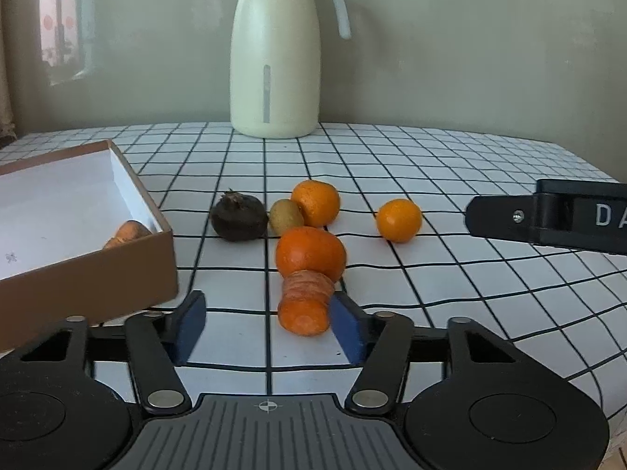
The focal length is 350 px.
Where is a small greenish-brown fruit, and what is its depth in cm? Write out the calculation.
Pixel: (285, 215)
Edge pixels: (269, 222), (299, 208)
Size in pixels = √((299 − 269)² + (222 − 208)²) = 33 px
True size ≈ 2.4 cm
Depth = focal length × true size / size in pixels = 350 × 2.4 / 33 = 25.5 cm
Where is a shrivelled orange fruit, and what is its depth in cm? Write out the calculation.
Pixel: (319, 200)
Edge pixels: (305, 180), (330, 222)
Size in pixels = √((330 − 305)² + (222 − 180)²) = 49 px
True size ≈ 3.8 cm
Depth = focal length × true size / size in pixels = 350 × 3.8 / 49 = 27.1 cm
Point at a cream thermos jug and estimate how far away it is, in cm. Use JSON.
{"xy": [274, 49], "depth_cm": 42.4}
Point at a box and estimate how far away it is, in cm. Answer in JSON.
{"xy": [24, 230], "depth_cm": 25.2}
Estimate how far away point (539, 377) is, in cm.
5.4
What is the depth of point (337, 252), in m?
0.196
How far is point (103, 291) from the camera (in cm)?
16.8
